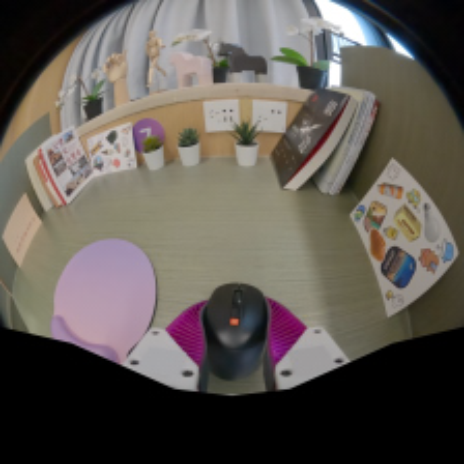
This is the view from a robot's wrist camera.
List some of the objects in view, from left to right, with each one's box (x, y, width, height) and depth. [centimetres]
- purple round card: [54, 238, 101, 122]; 20.1 cm
- sticker sheet: [87, 122, 50, 54]; 44.1 cm
- purple round card: [133, 118, 33, 35]; 41.2 cm
- small potted succulent: [143, 137, 21, 33]; 41.6 cm
- small potted succulent: [178, 128, 23, 38]; 40.7 cm
- white power outlet: [203, 99, 37, 34]; 39.4 cm
- small potted succulent: [232, 122, 27, 44]; 39.5 cm
- white power outlet: [253, 99, 35, 34]; 38.8 cm
- black hardcover book: [271, 89, 79, 100]; 28.2 cm

